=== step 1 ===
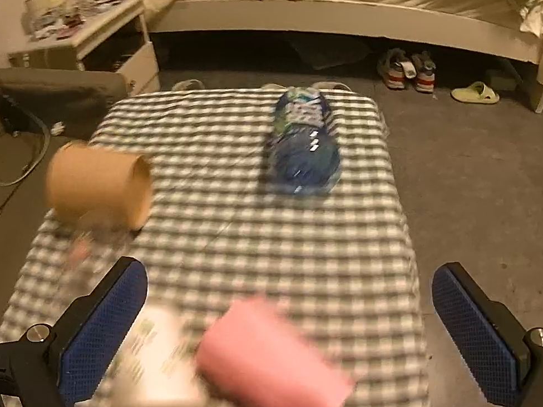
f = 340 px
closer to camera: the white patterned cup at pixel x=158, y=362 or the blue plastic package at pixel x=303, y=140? white patterned cup
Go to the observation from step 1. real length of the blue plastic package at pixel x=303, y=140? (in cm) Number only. 11.8
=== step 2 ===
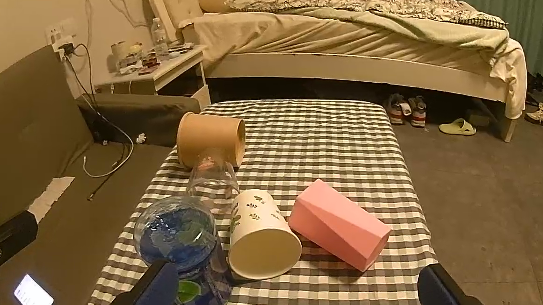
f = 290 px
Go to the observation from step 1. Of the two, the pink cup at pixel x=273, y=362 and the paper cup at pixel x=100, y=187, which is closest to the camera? pink cup
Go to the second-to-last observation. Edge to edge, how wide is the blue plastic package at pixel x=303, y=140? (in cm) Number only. 7.3
